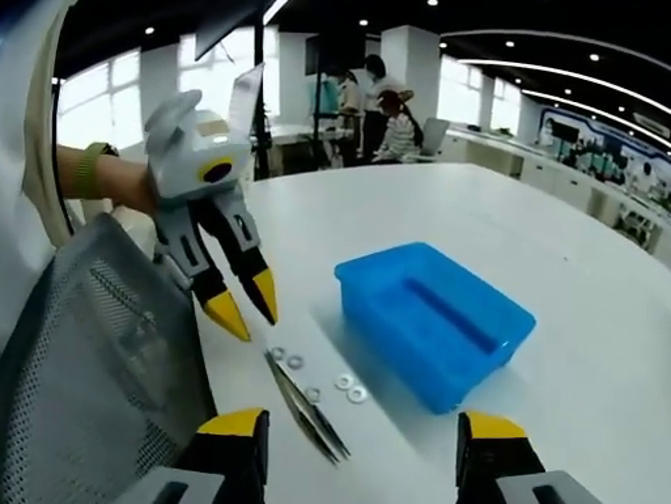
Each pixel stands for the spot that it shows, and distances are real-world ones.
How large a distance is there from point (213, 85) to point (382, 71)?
8.670ft

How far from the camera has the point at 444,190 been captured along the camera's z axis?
27.54 inches

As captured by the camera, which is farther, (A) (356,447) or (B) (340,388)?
(B) (340,388)

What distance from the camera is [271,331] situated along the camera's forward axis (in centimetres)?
26.3

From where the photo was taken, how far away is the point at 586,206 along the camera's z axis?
1.663 m

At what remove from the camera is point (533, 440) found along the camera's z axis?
0.141m

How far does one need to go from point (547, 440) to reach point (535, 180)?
9.164 feet

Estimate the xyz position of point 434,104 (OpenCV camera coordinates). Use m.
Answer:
(1.519, -2.426, 3.773)

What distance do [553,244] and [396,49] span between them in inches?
164.10

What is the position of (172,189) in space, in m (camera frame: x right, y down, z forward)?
(-0.115, -0.046, 0.166)

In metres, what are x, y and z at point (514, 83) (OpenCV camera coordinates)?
(4.113, -4.255, 4.671)

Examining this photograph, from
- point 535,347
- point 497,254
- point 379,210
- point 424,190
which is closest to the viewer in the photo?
point 535,347

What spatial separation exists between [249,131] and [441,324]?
2.420 feet

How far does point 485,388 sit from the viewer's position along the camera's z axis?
19.5 cm

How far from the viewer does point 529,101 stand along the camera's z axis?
4705mm

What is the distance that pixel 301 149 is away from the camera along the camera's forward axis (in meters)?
2.656

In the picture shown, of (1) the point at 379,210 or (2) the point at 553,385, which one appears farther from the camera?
(1) the point at 379,210

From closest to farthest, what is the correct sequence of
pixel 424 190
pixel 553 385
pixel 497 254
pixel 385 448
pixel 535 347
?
pixel 385 448, pixel 553 385, pixel 535 347, pixel 497 254, pixel 424 190

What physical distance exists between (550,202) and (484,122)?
5931mm

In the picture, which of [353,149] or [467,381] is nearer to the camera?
[467,381]

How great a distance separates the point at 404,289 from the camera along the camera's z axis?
1.027 ft

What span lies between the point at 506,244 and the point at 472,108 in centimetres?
610.0

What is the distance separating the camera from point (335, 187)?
67.7 cm
